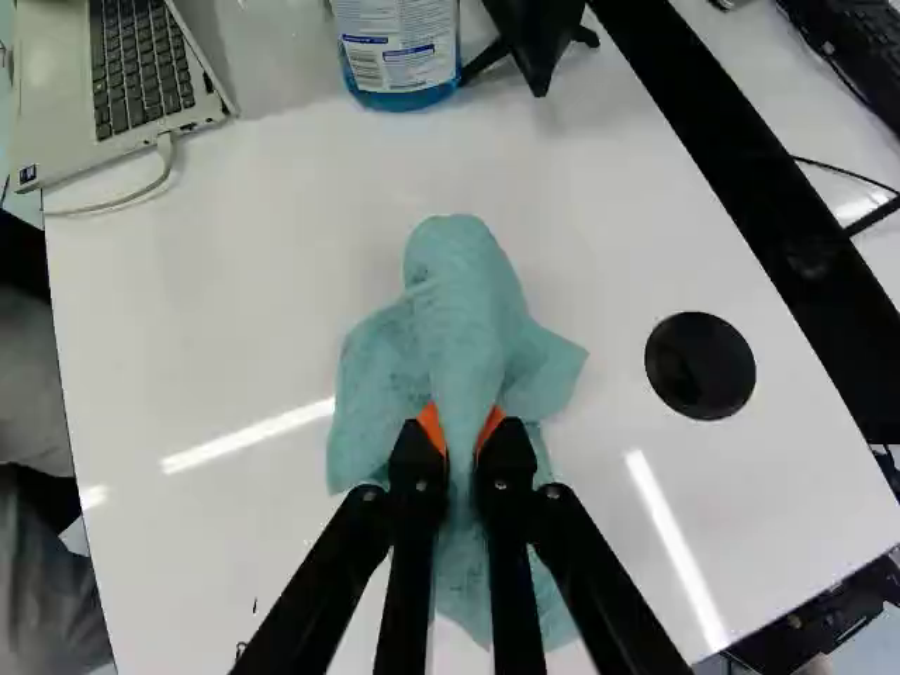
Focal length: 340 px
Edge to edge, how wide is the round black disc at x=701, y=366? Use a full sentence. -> The span of the round black disc at x=701, y=366 from edge to edge is 9.0 cm.
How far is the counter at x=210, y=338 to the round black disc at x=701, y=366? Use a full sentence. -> The distance separating the counter at x=210, y=338 and the round black disc at x=701, y=366 is roughly 40.0 cm.
